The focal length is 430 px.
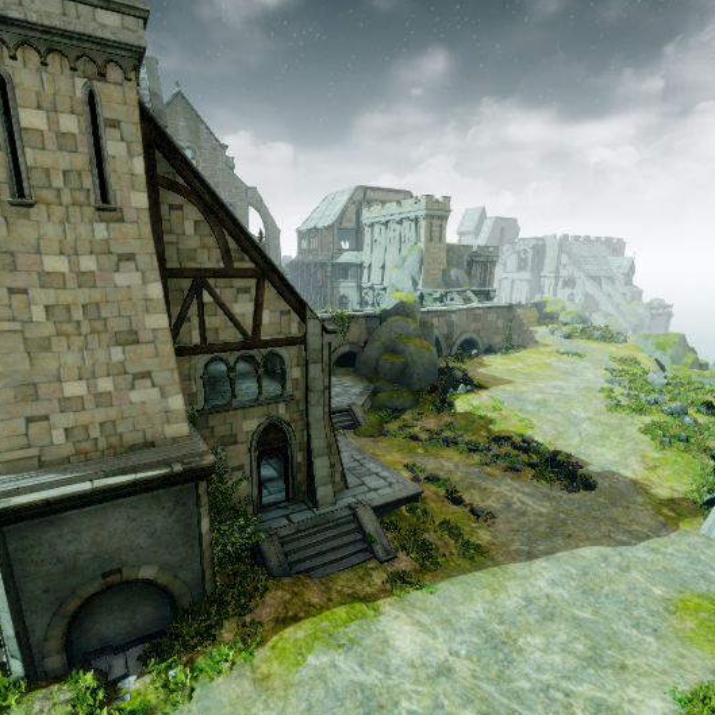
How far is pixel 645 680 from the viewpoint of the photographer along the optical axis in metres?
10.9

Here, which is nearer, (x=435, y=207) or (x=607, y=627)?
(x=607, y=627)

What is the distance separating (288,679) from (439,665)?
12.7 ft

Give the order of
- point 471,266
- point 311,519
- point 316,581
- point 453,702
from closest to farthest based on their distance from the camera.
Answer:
point 453,702, point 316,581, point 311,519, point 471,266

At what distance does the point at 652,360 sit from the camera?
45.1 metres

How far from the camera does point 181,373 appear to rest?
44.8ft

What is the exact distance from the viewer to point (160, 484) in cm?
1075

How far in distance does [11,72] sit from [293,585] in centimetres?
1475

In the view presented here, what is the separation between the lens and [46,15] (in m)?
8.71

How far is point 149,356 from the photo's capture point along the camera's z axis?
1081cm

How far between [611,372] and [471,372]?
39.2 ft

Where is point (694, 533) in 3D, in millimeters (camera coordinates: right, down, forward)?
(13252, 6967, 17418)

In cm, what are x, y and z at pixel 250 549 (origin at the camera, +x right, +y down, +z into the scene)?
(-363, 647, 1416)

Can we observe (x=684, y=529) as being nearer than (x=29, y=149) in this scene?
No

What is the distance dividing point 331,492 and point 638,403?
77.0 ft

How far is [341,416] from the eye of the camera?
92.1ft

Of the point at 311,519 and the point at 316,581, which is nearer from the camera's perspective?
the point at 316,581

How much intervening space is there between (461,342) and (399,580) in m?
36.9

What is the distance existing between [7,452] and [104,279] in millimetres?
4513

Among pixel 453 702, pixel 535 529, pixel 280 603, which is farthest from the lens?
pixel 535 529

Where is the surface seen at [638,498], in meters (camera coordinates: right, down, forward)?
(12.73, 6.42, 20.00)

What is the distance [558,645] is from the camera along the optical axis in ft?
39.3

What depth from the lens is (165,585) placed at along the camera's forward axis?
37.5ft
